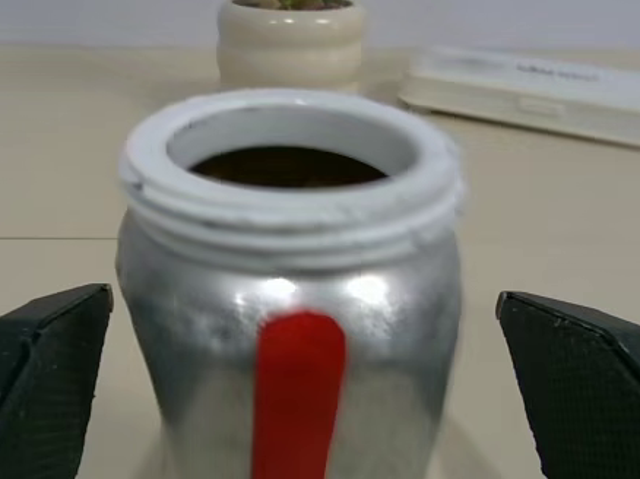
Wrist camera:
[INFO] camera-to-point (553, 444) distance: 8.5 centimeters
[INFO] camera-to-point (497, 88) distance: 38.0 centimeters
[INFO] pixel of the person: not in this picture
[INFO] can see the jar: yes
